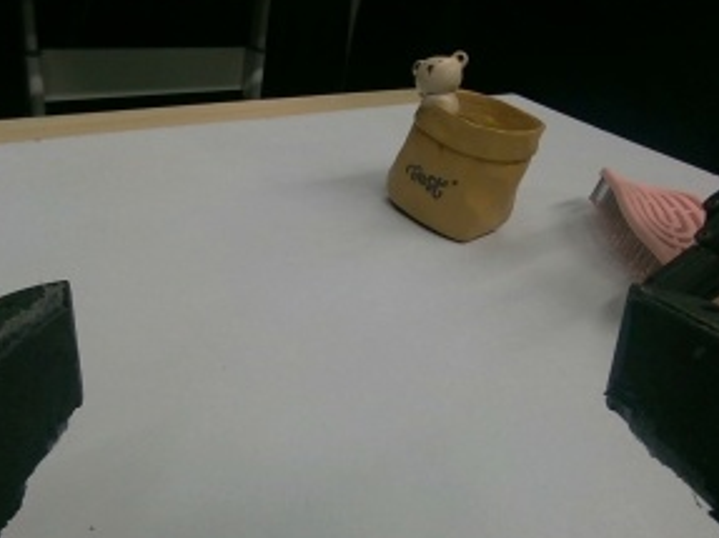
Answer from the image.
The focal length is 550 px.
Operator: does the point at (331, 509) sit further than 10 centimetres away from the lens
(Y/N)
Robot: Y
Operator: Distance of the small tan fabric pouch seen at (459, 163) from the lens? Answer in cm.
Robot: 33.7 centimetres
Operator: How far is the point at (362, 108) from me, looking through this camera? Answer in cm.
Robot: 61.3 centimetres
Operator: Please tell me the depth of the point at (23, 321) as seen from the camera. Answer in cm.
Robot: 6.8 centimetres
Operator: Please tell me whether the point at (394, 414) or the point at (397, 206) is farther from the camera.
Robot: the point at (397, 206)
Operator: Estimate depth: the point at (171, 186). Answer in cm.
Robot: 34.7 centimetres
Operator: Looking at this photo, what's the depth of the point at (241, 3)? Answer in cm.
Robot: 178.9 centimetres
